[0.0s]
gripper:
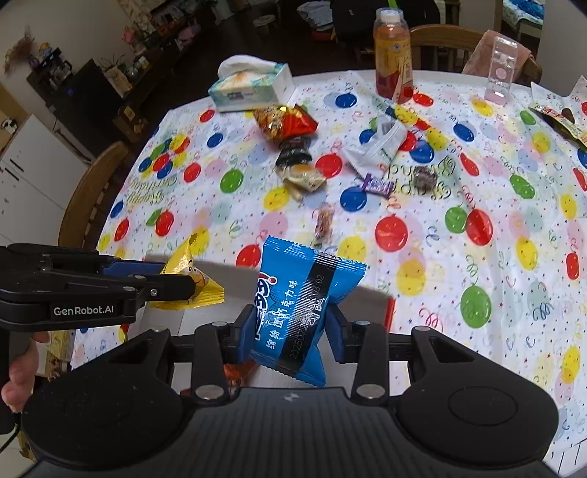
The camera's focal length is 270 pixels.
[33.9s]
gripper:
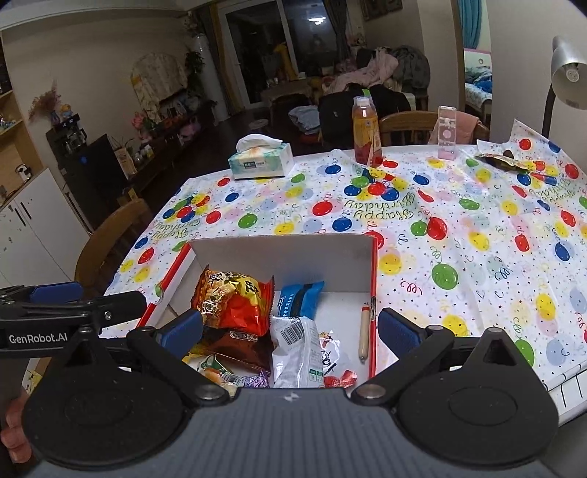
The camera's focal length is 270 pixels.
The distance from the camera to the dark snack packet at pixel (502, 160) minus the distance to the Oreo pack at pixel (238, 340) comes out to 211 mm.
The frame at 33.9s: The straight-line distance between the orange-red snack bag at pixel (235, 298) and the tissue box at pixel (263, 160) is 490 mm.
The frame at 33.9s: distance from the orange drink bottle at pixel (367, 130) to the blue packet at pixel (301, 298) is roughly 454 mm
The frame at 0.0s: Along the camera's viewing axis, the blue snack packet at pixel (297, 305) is 139 mm out.
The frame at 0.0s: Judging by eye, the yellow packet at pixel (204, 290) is 200 mm from the camera.
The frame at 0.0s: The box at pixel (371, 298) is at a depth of 228 mm.
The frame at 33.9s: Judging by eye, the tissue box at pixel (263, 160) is 706 mm from the camera.
